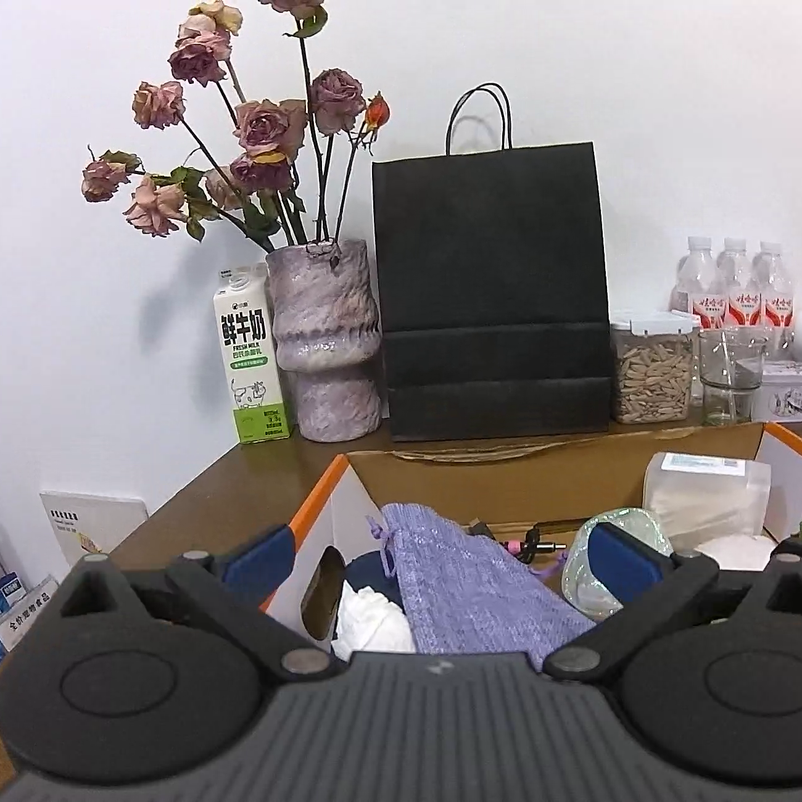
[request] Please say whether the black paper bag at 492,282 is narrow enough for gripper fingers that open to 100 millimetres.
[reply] No
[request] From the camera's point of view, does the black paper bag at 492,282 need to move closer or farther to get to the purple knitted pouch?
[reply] Closer
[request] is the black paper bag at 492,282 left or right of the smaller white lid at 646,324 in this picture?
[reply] Left
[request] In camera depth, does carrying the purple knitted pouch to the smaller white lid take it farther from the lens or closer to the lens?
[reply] Farther
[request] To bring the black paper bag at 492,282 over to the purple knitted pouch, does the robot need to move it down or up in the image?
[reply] Down
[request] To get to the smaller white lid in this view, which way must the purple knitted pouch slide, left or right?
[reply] Right
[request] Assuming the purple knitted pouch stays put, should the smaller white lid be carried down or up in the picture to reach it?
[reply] Down
